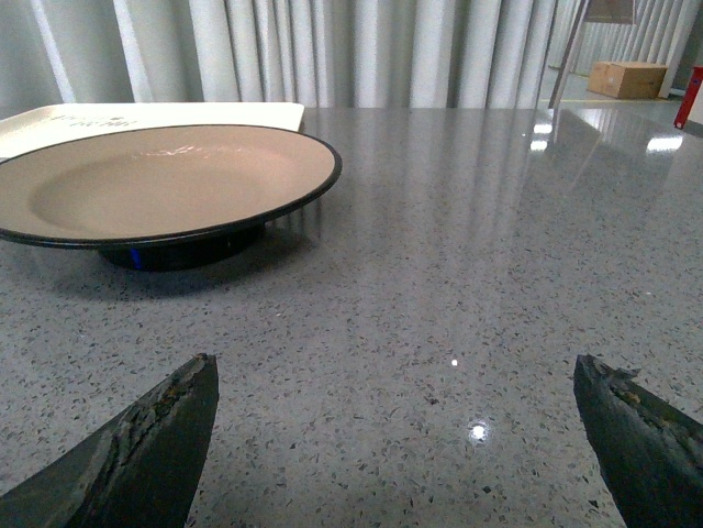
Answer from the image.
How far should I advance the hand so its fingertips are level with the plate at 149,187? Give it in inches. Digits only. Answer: 9.3
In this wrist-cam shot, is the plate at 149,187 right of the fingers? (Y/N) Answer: N.
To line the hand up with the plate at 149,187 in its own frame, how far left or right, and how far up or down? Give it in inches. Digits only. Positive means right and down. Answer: [-6.3, 1.6]
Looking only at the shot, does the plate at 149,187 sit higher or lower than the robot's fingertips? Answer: Higher.
